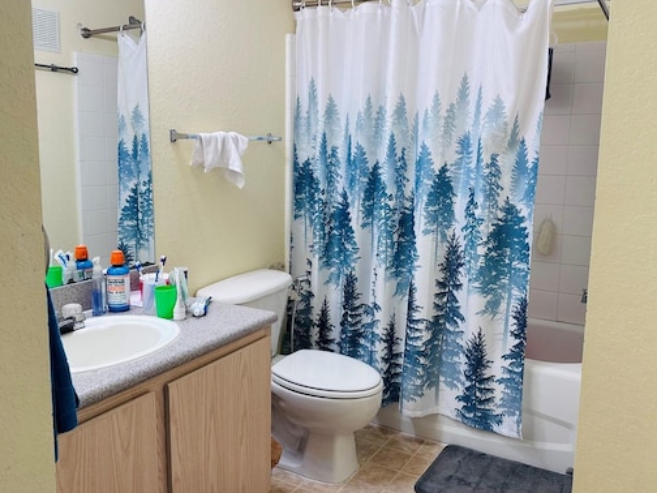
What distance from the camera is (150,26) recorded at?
2200mm

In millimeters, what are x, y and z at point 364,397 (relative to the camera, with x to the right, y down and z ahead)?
(137, 572, 2357)

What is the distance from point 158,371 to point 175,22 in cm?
132

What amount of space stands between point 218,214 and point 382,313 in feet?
2.81

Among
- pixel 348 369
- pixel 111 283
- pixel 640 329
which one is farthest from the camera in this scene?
pixel 348 369

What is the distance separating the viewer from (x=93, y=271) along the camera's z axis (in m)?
2.10

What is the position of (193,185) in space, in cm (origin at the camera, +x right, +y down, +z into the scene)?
(-53, -24, 244)

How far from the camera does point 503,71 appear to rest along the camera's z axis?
2388 mm

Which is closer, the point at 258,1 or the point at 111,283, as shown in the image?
the point at 111,283

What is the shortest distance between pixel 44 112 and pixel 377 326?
1.62 m

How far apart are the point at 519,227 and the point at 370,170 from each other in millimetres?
709

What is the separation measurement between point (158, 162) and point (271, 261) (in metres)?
0.83

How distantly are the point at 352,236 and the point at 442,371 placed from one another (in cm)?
73

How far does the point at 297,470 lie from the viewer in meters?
2.56

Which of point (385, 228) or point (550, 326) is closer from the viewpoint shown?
point (385, 228)

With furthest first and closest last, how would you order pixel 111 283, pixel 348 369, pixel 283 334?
1. pixel 283 334
2. pixel 348 369
3. pixel 111 283

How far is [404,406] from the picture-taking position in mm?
2794

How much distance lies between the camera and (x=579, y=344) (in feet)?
10.3

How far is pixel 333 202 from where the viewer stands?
2.87 m

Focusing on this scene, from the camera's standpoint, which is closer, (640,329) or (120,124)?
(640,329)

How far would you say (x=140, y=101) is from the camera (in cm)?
220

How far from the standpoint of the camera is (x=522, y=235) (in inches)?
96.5

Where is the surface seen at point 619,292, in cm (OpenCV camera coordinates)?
(54, 9, 114)
